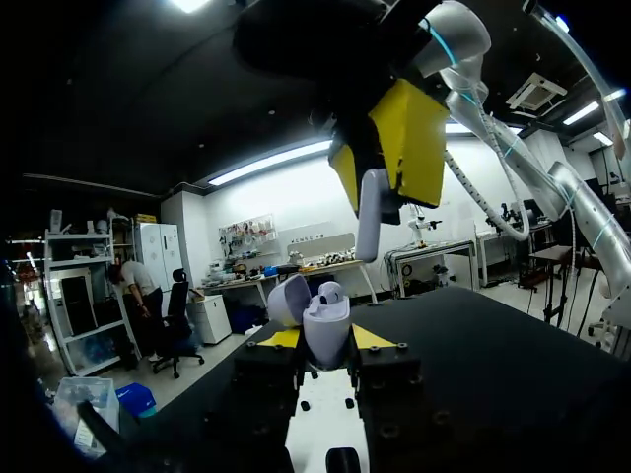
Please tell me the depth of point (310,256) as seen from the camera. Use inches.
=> 121.4 inches.
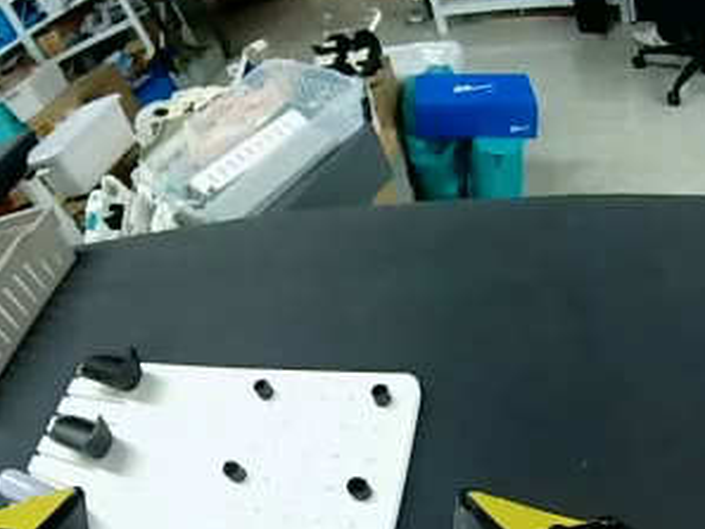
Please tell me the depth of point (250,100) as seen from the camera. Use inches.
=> 41.8 inches.
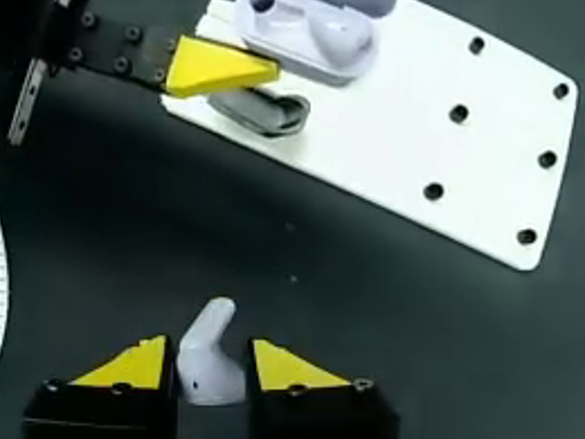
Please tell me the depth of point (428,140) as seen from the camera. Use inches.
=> 12.6 inches.
